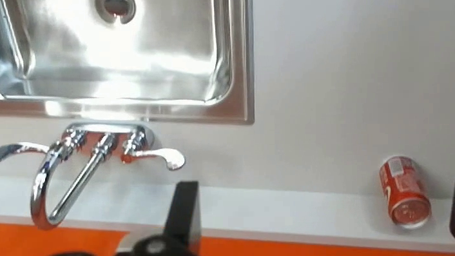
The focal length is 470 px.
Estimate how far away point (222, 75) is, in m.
0.730
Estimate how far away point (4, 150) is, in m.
0.707
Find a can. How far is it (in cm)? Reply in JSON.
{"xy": [409, 205], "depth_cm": 67.4}
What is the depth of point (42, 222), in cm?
59.3
